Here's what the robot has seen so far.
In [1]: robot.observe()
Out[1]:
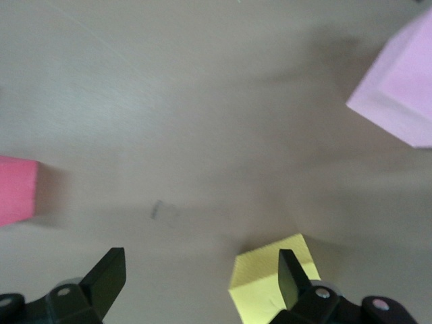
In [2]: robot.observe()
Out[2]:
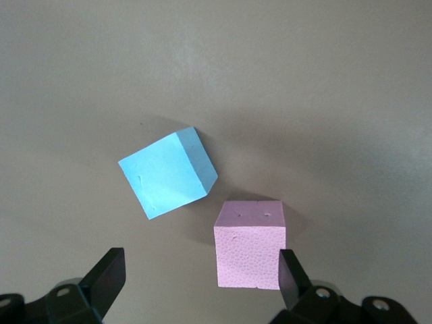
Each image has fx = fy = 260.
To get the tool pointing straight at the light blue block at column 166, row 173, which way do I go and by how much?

left by 34 millimetres / up by 49 millimetres

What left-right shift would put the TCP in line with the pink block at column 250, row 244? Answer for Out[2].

right by 37 millimetres

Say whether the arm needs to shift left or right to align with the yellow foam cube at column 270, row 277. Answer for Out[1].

right

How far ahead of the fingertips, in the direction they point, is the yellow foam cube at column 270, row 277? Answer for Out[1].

5 millimetres

